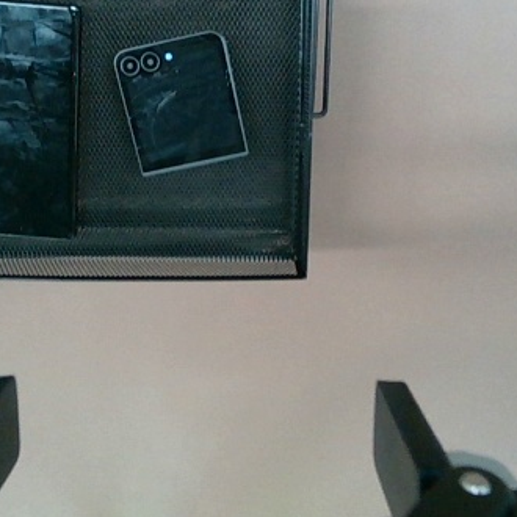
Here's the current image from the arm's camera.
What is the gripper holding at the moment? Nothing
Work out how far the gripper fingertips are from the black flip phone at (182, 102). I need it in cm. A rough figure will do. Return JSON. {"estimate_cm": 25}
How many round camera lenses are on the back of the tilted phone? There are two camera lenses.
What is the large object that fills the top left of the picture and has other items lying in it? It is a black mesh tray.
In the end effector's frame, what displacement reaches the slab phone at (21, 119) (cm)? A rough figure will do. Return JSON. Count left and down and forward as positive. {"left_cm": 13, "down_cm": -7, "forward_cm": 24}
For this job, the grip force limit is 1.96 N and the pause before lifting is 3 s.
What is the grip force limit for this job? 1.96 N
